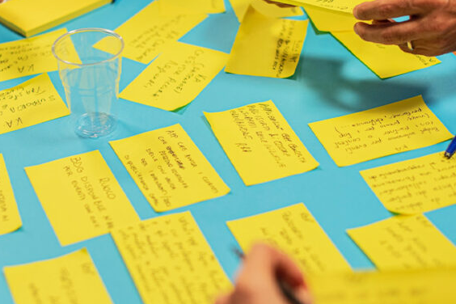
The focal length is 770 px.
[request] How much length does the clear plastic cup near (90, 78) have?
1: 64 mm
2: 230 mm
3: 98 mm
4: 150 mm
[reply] 3
